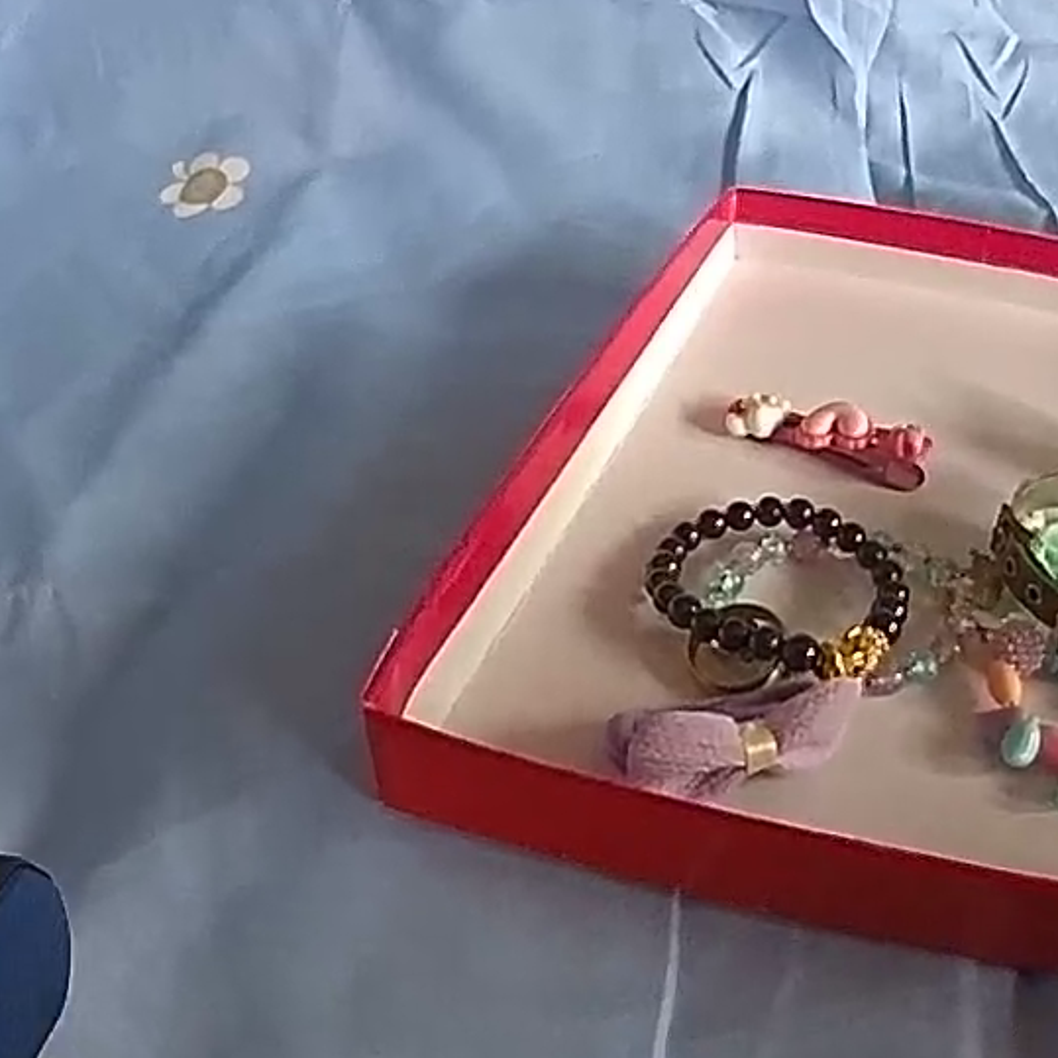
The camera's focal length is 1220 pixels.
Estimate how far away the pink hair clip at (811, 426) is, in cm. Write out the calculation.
True size ≈ 5.8 cm
Edge pixels: (733, 400), (923, 464)
Size in the image = √((923 - 733)² + (464 - 400)²) = 200 px
Distance = focal length × true size / size in the image = 1220 × 5.8 / 200 = 35.4 cm
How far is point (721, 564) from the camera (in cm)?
29.9
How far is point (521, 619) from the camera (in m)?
0.285
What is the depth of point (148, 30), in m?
0.590
